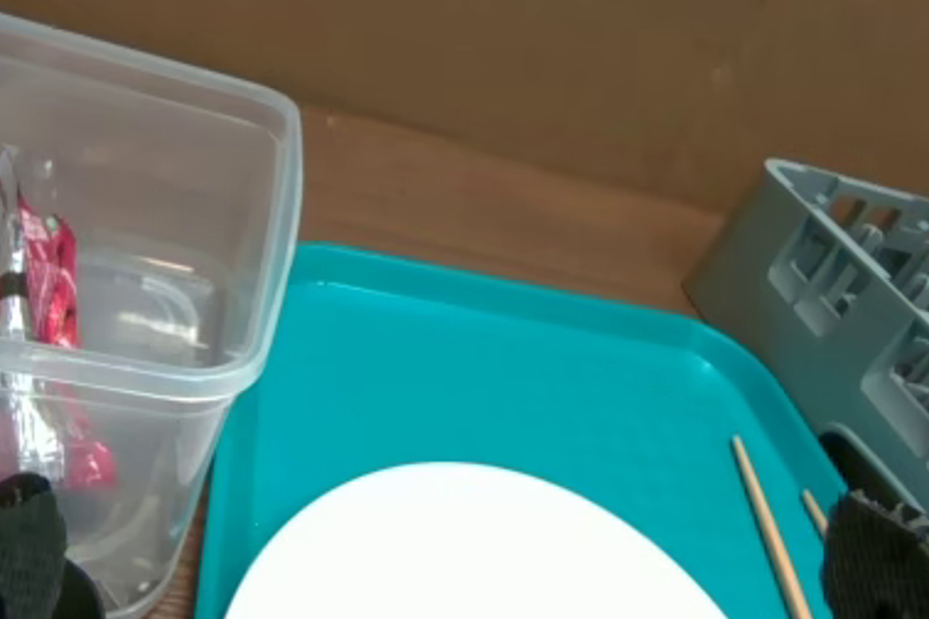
To line the gripper up with the chopstick seen at (x=785, y=576), it should move 145 mm right and 207 mm down.
Moving straight along its axis, the tool tip reaches the level of the chopstick seen at (x=785, y=576) after 171 mm.
